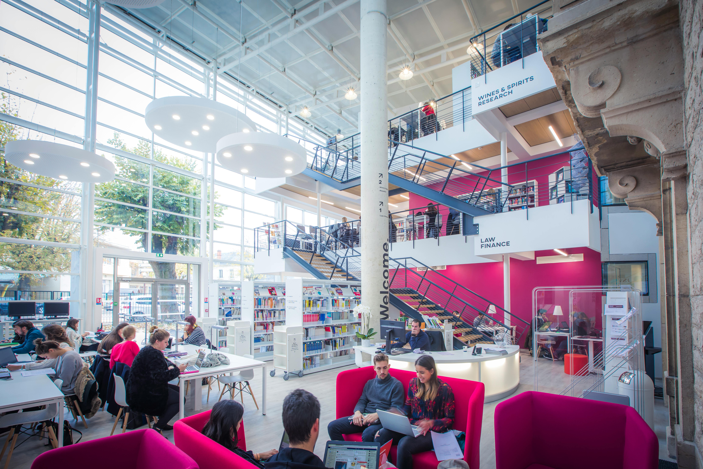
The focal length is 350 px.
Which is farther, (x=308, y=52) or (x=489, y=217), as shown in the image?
(x=308, y=52)

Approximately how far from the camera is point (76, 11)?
10.9 meters

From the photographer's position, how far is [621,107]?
2359mm

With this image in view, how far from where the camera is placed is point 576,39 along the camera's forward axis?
7.99 feet

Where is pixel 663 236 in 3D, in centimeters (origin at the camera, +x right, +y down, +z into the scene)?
(376, 2, 427)

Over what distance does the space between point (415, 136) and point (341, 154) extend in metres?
2.79

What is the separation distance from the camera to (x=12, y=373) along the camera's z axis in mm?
4645

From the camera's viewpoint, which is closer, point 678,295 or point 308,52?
point 678,295

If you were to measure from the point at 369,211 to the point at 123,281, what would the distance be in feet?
30.0

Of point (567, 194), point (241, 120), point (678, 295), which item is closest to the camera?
point (678, 295)

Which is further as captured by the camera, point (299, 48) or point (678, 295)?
point (299, 48)

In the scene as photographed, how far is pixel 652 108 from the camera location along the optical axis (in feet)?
7.59

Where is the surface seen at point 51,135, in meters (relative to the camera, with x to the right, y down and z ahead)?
(-8.63, -2.84, 10.17)

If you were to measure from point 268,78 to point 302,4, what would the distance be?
4.16 m

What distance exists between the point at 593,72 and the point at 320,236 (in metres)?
11.6

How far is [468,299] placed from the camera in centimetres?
1252

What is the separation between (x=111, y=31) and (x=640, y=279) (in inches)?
680

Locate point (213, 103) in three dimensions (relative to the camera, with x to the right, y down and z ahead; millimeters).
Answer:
(-2228, -2127, 5738)

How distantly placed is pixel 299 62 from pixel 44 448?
522 inches

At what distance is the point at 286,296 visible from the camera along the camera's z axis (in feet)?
27.4

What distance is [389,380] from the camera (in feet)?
12.1

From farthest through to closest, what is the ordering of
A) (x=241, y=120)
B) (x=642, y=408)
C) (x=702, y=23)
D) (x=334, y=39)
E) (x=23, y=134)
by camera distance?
(x=334, y=39) > (x=23, y=134) > (x=241, y=120) > (x=642, y=408) > (x=702, y=23)

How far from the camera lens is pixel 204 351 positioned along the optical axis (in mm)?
6047
